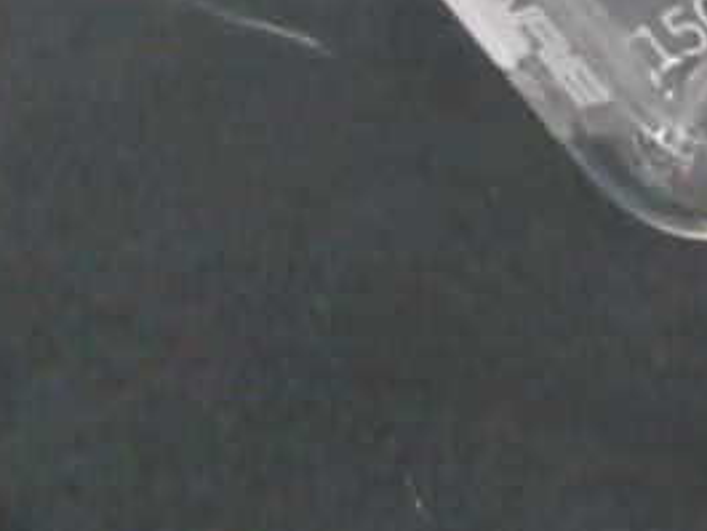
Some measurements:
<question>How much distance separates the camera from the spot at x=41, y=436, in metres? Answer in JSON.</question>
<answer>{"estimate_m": 0.264}</answer>
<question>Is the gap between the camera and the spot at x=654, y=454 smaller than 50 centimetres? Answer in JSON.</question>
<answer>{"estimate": true}</answer>
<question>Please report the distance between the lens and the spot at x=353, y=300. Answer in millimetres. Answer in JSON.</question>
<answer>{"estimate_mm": 286}</answer>
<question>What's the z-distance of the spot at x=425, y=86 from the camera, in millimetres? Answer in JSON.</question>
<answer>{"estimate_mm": 332}</answer>
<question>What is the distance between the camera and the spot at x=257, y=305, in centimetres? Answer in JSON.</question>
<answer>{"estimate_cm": 28.5}</answer>
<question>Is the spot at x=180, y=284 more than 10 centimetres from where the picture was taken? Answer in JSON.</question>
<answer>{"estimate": true}</answer>
